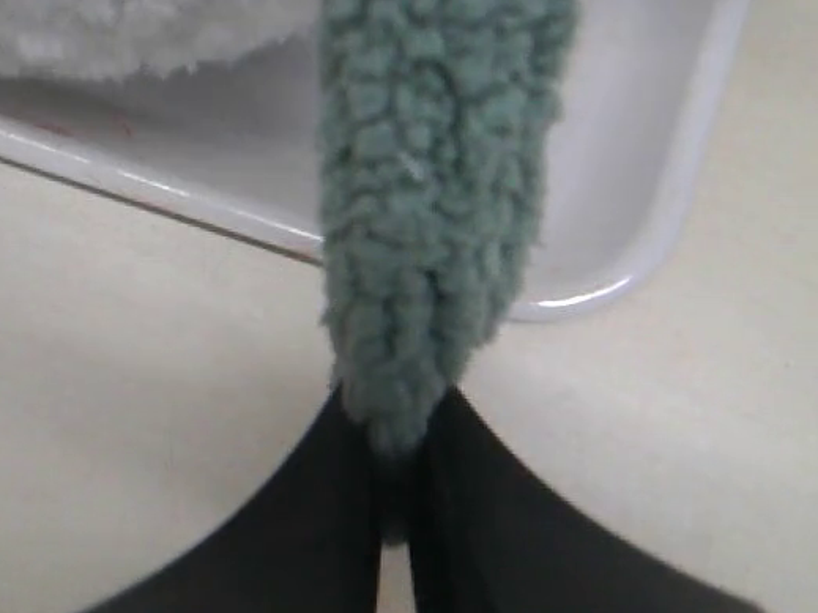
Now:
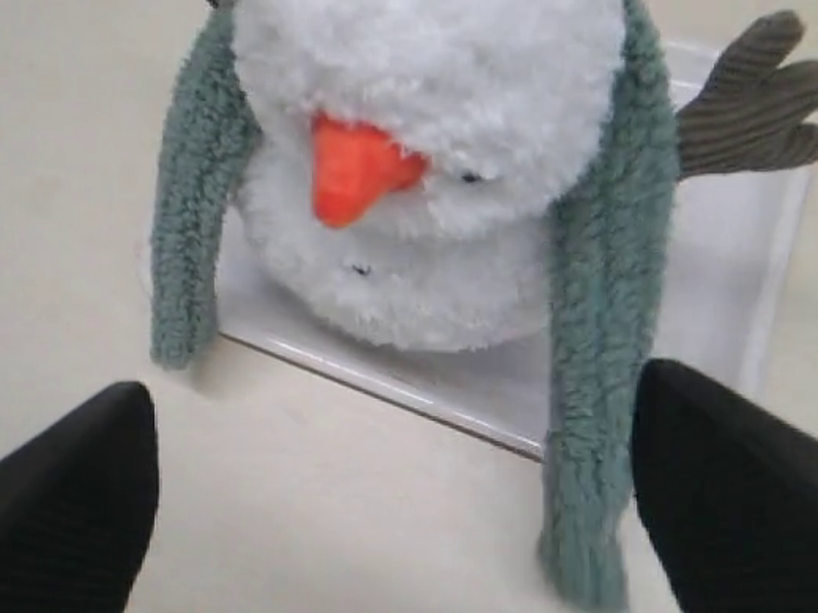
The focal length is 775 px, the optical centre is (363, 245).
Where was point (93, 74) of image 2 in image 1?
out of view
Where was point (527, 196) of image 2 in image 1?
out of view
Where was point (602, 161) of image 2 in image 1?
out of view
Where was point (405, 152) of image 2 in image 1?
out of view
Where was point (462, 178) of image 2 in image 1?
out of view
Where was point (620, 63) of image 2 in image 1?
out of view
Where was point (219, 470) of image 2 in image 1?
out of view
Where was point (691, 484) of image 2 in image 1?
on the gripper
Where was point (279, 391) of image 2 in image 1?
out of view
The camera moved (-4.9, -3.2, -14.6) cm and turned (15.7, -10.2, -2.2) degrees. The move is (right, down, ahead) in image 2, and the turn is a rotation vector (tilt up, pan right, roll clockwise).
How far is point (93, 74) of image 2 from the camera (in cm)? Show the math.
Match in image 1: out of view, so can't triangulate
Estimated depth ≈ 41.5 cm
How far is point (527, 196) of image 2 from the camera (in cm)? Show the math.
Match in image 1: out of view, so can't triangulate
Estimated depth ≈ 20.1 cm
